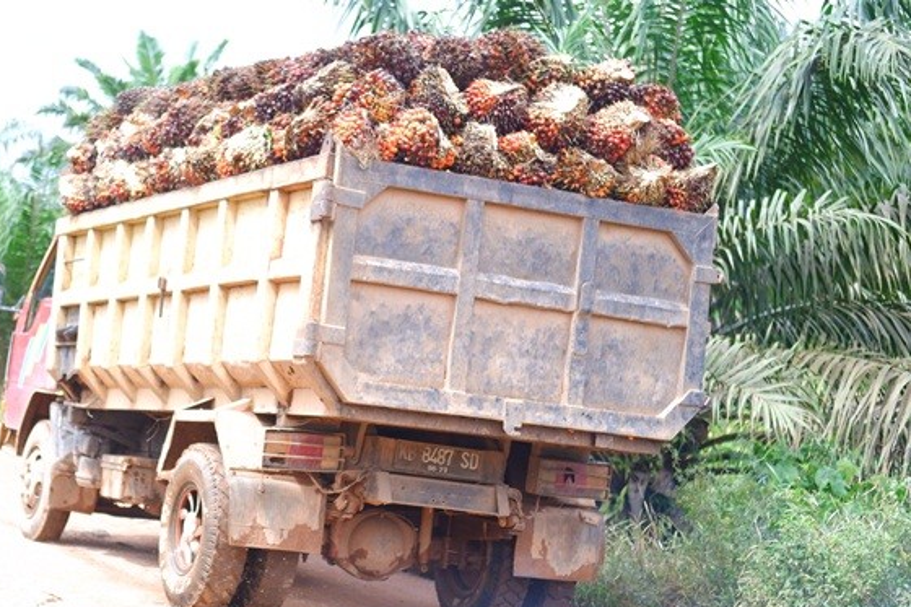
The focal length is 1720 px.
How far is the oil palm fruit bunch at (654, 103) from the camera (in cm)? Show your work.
Endpoints: (631, 91), (680, 109)
Real size ≈ 28.5 cm
Size in pixels = √((680 − 631)² + (109 − 91)²) = 52 px
Distance from the camera = focal length × real size / size in pixels = 1720 × 28.5 / 52 = 942.7 cm
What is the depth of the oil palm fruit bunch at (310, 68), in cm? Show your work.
Endpoints: (285, 80), (335, 52)
Real size ≈ 30.8 cm
Size in pixels = √((335 − 285)² + (80 − 52)²) = 57 px
Distance from the camera = focal length × real size / size in pixels = 1720 × 30.8 / 57 = 929.4 cm
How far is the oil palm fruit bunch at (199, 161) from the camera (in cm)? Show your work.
Endpoints: (200, 144), (200, 185)
Real size ≈ 23.2 cm
Size in pixels = 185 − 144 = 41 px
Distance from the camera = focal length × real size / size in pixels = 1720 × 23.2 / 41 = 973.3 cm
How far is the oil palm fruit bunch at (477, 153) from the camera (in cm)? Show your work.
Endpoints: (480, 122), (480, 176)
Real size ≈ 26.5 cm
Size in pixels = 176 − 122 = 54 px
Distance from the camera = focal length × real size / size in pixels = 1720 × 26.5 / 54 = 844.1 cm
